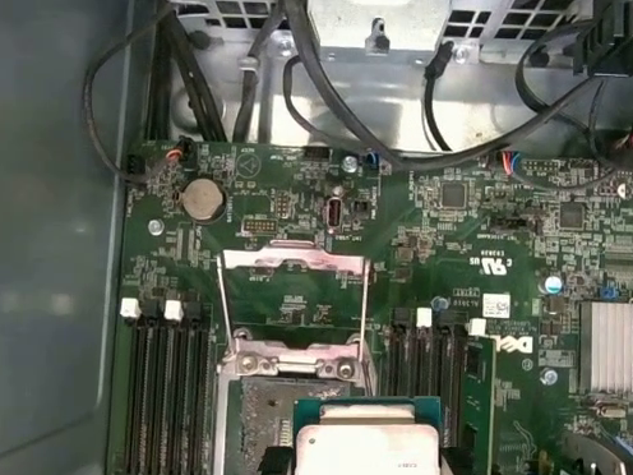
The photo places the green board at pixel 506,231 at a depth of 0.24 meters.
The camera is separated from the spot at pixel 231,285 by 0.25 meters.
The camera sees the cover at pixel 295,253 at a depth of 0.25 meters.
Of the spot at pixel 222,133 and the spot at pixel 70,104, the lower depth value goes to the spot at pixel 70,104.
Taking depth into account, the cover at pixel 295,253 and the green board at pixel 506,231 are 0.10 meters apart.
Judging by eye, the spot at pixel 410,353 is 0.24 meters from the camera.
